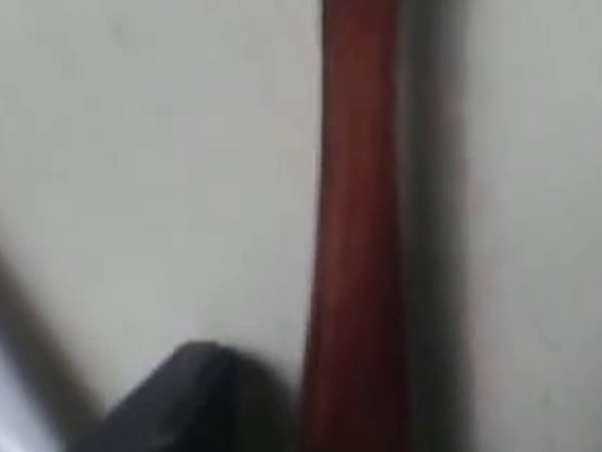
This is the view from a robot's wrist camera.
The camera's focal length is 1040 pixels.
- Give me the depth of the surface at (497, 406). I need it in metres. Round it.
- approx. 0.12 metres
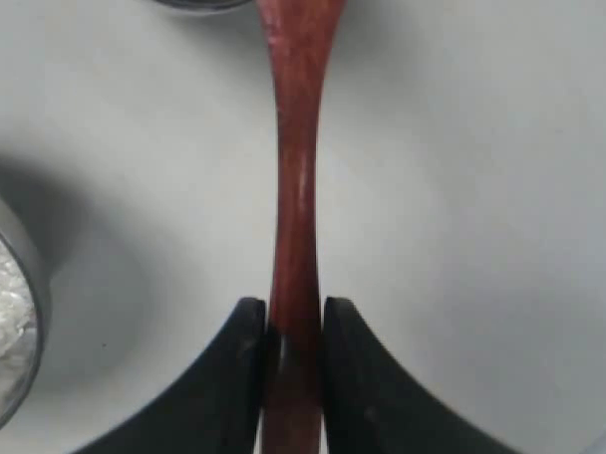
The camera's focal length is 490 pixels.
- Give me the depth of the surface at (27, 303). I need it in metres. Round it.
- approx. 0.19 metres
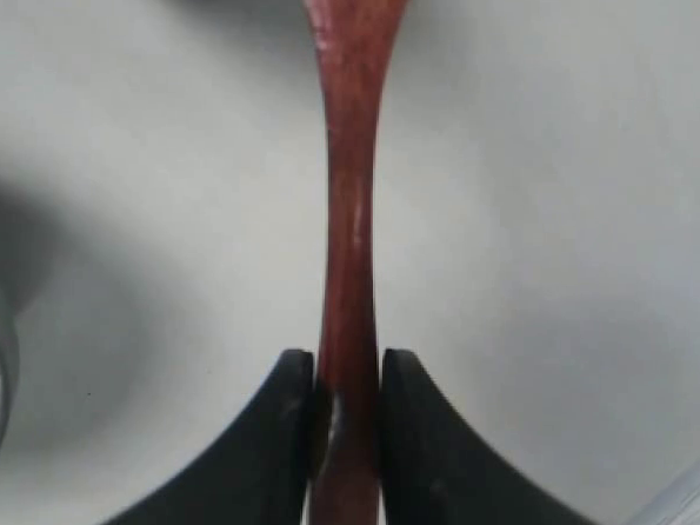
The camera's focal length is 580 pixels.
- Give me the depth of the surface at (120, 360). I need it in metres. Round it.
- approx. 0.24 metres
